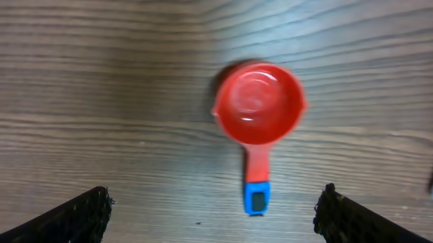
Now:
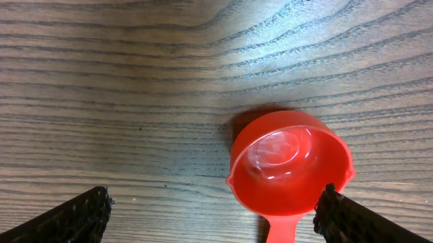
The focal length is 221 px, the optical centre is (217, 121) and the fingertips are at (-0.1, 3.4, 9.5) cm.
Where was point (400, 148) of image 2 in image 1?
[348, 97]
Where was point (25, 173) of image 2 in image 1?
[56, 119]
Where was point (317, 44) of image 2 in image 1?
[280, 14]
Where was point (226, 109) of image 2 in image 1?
[214, 65]
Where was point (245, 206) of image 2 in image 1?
[229, 134]
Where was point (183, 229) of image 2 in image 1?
[182, 171]
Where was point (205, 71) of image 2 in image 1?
[199, 34]
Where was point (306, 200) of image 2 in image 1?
[276, 131]
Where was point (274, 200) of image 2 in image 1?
[252, 134]
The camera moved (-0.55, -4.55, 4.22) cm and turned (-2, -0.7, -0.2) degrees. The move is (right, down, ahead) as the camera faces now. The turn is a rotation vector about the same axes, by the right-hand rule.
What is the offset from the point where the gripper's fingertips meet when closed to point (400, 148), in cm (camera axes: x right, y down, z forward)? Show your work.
Same point in image 1: (348, 97)
Lens distortion: small
Without the rotation = (348, 97) rotated by (2, 0.7, 0.2) degrees = (352, 89)
Shift in y = 89 - 148 = -59 px
Pixels from centre = 89 - 121 = -32 px
Depth = (focal length · move down - pixels from centre · move ahead) / shift = (221 · (-4.55) - (-32) · 4.22) / (-59) = (-1005.55 - (-135.04)) / (-59) = -870.51 / (-59) = 14.8 cm
Right of the camera ≈ 12.5 cm
Down from the camera ≈ 1.8 cm
Offset = (right, down, depth) - fingertips = (12.5, 1.8, 14.8) - (-0.1, 3.4, 9.5) = (12.6, -1.6, 5.3) cm
Between the fingers? no
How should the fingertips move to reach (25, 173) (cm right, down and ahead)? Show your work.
Same point in image 1: (56, 119)
Lens distortion: small
Without the rotation = (56, 119) rotated by (2, 0.7, 0.2) degrees = (60, 111)
Shift in y = 111 - 173 = -62 px
Pixels from centre = 111 - 121 = -10 px
Depth = (focal length · move down - pixels from centre · move ahead) / shift = (221 · (-4.55) - (-10) · 4.22) / (-62) = (-1005.55 - (-42.2)) / (-62) = -963.35 / (-62) = 15.5 cm
Right of the camera ≈ -13.7 cm
Down from the camera ≈ 3.7 cm
Offset = (right, down, depth) - fingertips = (-13.7, 3.7, 15.5) - (-0.1, 3.4, 9.5) = (-13.6, 0.3, 6.0) cm
Between the fingers? no
